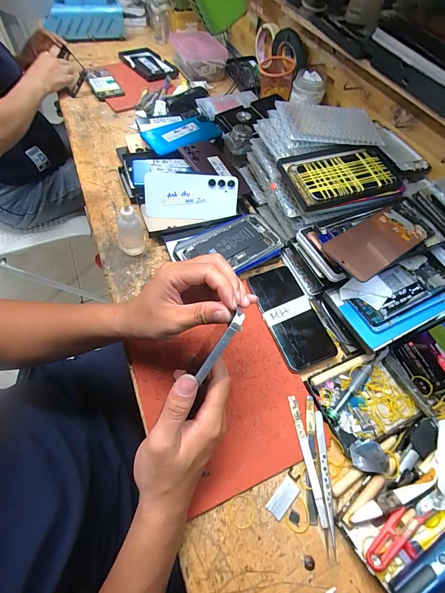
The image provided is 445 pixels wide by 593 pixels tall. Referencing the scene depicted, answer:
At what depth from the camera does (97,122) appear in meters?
0.639

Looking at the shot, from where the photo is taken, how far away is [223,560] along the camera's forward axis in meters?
0.302

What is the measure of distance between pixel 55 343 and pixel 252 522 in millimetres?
293

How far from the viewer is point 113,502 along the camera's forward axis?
430mm

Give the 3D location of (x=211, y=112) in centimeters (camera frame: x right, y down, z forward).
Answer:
(-2.7, -45.5, 68.4)

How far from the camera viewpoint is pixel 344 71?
580mm

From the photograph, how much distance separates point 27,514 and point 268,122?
0.590m

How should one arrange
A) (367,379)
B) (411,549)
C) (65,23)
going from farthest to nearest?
(65,23) → (367,379) → (411,549)

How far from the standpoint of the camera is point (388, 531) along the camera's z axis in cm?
31.1

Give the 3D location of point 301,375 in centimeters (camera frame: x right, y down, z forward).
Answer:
(10.8, 10.5, 39.7)

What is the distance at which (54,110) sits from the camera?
1.562 m

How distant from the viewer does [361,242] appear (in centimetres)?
57.9

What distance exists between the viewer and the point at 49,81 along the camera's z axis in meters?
0.611

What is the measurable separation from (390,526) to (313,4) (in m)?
0.848

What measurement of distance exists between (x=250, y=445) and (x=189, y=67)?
36.07 inches

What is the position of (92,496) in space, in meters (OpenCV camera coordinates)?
(-0.184, 0.282, 0.426)

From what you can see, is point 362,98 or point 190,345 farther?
point 362,98

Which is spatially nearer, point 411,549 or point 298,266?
point 411,549

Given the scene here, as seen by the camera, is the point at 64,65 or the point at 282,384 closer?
the point at 282,384

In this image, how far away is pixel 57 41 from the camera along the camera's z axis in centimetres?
67.2

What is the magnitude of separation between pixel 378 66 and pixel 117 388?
0.714m

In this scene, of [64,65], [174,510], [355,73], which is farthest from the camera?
[64,65]

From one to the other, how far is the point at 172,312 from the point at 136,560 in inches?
8.22
